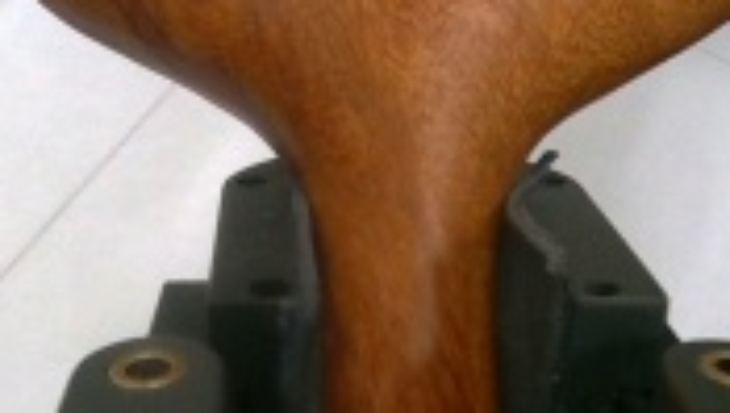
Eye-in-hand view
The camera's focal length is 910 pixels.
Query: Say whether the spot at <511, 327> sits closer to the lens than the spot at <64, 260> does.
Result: Yes.
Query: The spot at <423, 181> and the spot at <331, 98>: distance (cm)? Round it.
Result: 1
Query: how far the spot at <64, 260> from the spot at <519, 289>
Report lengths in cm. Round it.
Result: 17
